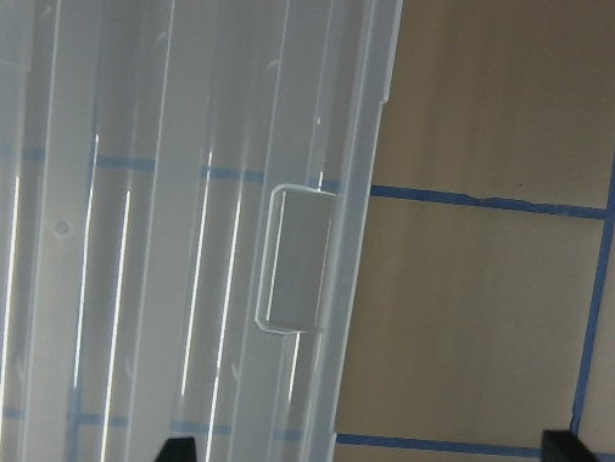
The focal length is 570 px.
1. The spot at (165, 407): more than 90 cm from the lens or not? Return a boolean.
False
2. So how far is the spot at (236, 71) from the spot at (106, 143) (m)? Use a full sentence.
The straight-line distance between the spot at (236, 71) and the spot at (106, 143) is 0.130 m.
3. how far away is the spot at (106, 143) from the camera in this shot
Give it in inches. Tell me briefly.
The depth of the spot at (106, 143) is 19.7 in.
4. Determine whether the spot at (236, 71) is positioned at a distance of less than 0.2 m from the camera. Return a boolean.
False
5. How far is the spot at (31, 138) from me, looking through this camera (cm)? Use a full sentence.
In this image, the depth of the spot at (31, 138) is roughly 49.8 cm.
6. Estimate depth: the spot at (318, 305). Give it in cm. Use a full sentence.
The camera is separated from the spot at (318, 305) by 52.0 cm.
